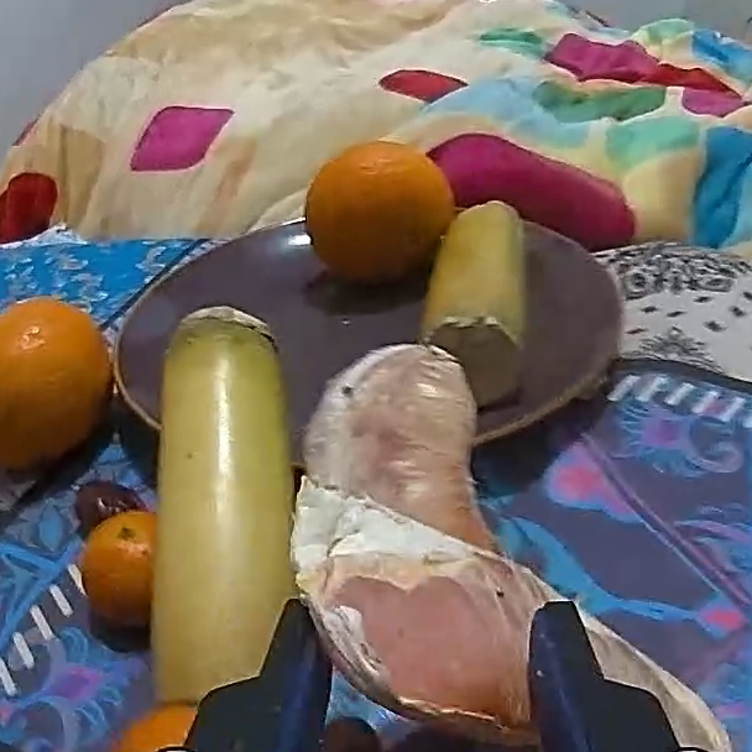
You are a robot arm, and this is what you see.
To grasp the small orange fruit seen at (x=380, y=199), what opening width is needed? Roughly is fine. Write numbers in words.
six centimetres
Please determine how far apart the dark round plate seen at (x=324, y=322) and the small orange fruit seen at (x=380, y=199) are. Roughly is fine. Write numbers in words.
six centimetres
